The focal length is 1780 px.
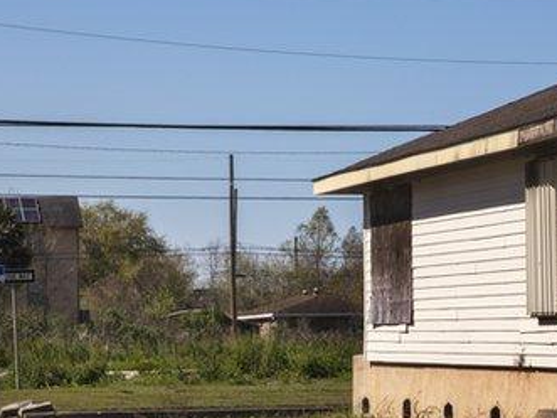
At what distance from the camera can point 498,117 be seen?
84.0ft

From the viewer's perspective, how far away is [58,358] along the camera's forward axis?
5516cm

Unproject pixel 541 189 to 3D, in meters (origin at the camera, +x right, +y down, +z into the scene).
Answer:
(3.30, -0.25, 22.26)

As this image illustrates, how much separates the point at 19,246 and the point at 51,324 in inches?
256

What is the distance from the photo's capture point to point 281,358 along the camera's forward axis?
51.2m

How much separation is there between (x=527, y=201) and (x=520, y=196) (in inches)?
23.7

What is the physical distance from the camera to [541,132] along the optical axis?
21191 mm

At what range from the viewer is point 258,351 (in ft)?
169

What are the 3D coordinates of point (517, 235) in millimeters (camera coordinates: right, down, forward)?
(3125, 340, 23191)

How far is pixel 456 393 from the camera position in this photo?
989 inches

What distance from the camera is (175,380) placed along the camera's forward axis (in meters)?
49.6

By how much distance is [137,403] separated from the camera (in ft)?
132

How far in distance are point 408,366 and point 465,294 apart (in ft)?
8.92

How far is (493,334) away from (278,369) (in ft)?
89.7

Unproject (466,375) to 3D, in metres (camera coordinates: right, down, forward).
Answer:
(2.63, 2.32, 24.75)

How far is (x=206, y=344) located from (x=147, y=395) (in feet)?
37.6

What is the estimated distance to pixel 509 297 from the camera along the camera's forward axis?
919 inches
